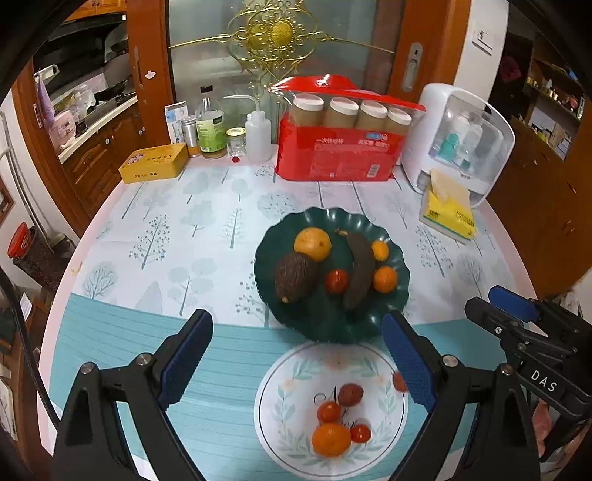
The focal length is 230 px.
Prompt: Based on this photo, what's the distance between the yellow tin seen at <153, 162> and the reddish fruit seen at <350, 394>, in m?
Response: 0.606 meters

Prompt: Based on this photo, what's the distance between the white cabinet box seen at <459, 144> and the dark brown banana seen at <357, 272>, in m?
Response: 0.461 meters

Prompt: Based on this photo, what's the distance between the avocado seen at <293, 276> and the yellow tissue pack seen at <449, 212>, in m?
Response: 0.366 meters

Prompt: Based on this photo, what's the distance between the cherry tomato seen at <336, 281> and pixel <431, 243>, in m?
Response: 0.256 meters

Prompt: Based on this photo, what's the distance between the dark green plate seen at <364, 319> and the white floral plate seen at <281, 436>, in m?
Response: 0.196 meters

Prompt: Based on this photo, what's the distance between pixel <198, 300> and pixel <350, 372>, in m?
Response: 0.237 meters

